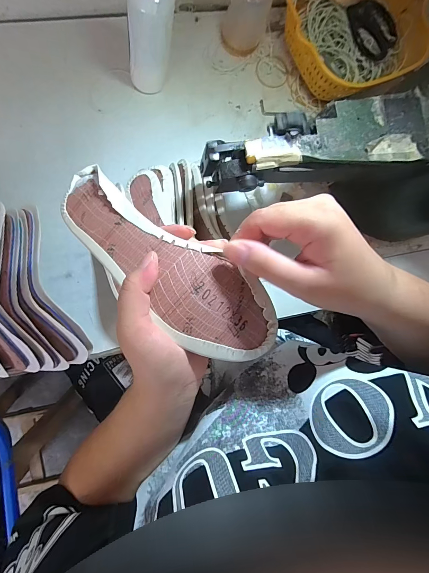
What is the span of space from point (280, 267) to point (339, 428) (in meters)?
0.120

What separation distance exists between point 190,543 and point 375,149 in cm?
36.7

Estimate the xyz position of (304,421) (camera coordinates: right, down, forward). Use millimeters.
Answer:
(68, 103, 239)

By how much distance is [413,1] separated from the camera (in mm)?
438

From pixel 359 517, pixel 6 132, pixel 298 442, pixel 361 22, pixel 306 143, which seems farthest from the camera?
pixel 361 22

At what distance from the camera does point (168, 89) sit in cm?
45.0

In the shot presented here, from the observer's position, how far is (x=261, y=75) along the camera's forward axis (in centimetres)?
47.5

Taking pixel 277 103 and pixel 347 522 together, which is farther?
pixel 277 103

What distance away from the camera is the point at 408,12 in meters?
0.447

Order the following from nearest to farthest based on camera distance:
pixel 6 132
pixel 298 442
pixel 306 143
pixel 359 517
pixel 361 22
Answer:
pixel 359 517, pixel 298 442, pixel 306 143, pixel 6 132, pixel 361 22

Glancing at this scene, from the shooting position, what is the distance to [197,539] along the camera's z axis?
0.184 meters

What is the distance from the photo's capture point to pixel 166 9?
322mm

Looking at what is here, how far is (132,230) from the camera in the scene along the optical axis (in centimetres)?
22.7

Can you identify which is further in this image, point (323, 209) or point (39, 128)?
point (39, 128)

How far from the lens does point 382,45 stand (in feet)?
1.477

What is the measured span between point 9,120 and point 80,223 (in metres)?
0.306

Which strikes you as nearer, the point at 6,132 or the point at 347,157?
the point at 347,157

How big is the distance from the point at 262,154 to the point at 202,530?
30.2cm

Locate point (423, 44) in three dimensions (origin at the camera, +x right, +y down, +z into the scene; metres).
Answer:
(0.311, -0.362, 0.444)

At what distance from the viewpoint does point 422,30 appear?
441 mm

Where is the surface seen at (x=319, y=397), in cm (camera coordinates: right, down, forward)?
(7.9, 8.5, 23.9)

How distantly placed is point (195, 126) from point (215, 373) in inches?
14.91

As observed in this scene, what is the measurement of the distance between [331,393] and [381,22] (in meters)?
0.567
